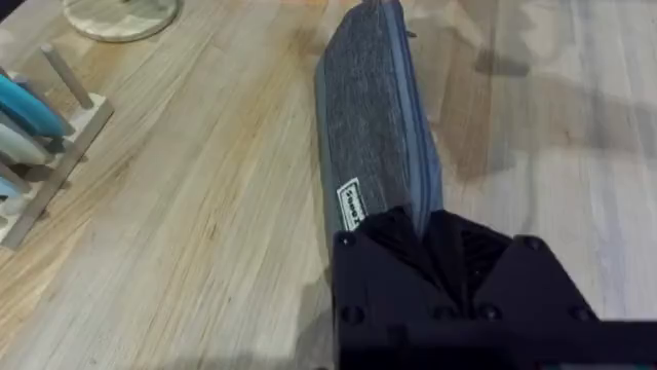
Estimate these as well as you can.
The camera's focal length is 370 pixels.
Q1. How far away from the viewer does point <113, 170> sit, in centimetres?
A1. 28.1 cm

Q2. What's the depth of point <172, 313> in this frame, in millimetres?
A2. 238 mm

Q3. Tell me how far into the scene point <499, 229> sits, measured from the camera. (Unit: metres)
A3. 0.293 m

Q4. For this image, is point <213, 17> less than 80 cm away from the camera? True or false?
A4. true

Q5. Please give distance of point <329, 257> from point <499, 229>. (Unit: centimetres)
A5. 13.7 cm

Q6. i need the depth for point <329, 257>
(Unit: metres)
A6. 0.267 m

